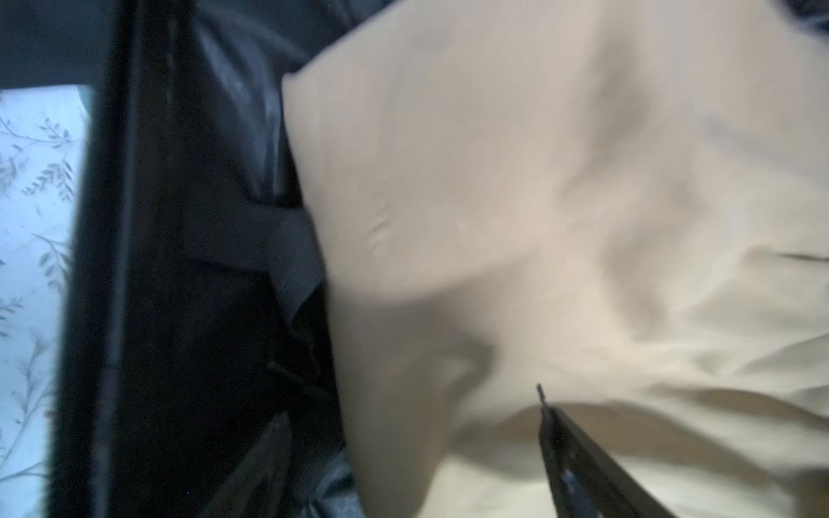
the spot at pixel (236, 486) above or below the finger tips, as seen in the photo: below
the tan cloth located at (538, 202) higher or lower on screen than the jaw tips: higher
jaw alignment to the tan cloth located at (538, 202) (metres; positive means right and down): 0.04, -0.06
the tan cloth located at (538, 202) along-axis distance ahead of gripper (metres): 0.03
